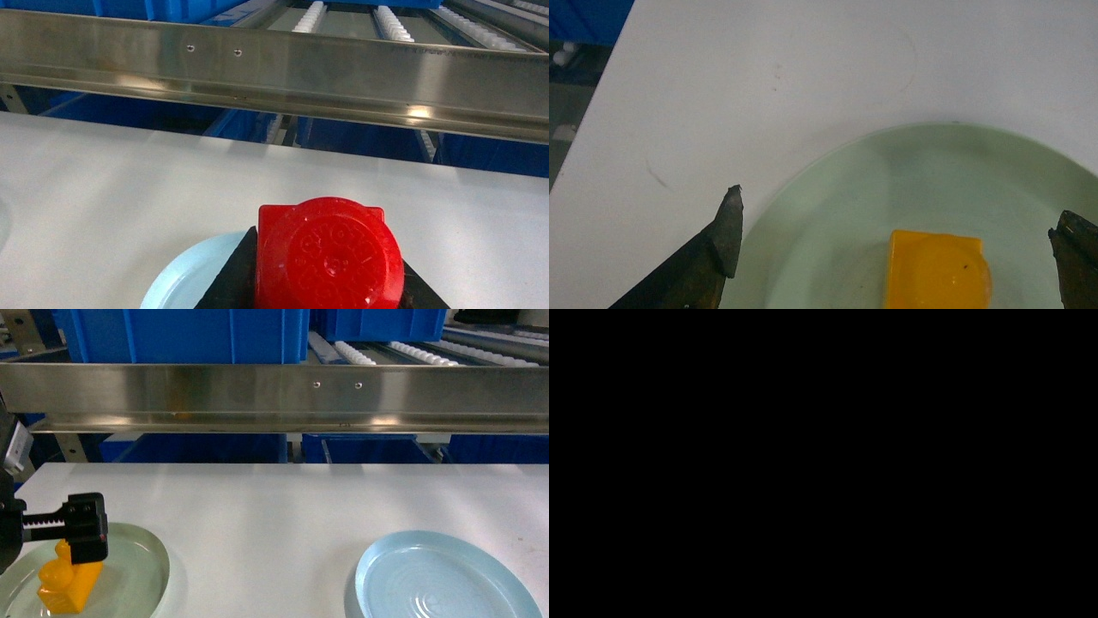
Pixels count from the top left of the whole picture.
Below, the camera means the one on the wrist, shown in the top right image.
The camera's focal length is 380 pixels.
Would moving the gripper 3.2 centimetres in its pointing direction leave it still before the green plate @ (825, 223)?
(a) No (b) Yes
b

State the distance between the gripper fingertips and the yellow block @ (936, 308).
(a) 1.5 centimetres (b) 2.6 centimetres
b

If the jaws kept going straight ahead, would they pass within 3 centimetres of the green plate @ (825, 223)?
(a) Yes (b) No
b

